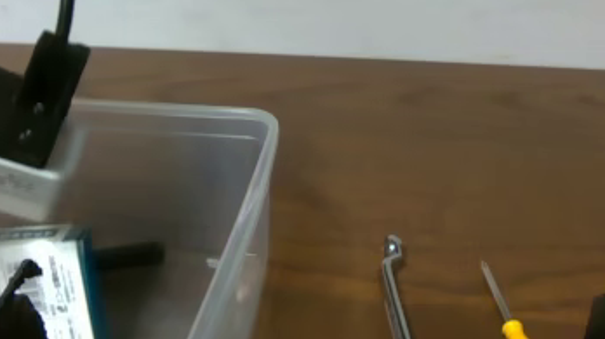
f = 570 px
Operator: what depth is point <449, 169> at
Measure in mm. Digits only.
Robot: 437
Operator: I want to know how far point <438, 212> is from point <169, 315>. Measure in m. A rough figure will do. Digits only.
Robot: 0.19
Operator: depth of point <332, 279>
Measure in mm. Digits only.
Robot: 345
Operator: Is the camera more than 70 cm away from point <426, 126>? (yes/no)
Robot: No.
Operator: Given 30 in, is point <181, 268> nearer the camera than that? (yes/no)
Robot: Yes.
